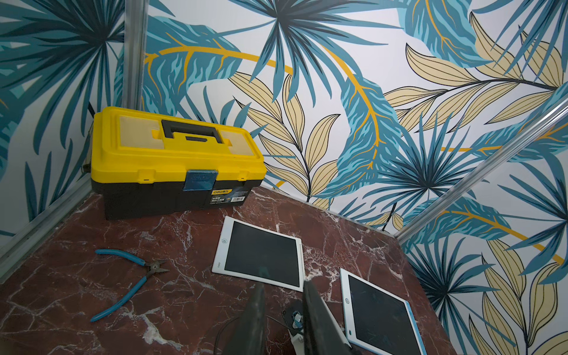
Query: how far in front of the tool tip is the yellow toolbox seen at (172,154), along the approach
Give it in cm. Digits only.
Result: 30.7
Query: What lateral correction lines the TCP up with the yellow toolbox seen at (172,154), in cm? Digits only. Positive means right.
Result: -21.9
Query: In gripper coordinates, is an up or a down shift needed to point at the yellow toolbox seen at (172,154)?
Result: down
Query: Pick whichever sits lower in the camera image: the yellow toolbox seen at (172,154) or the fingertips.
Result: the fingertips
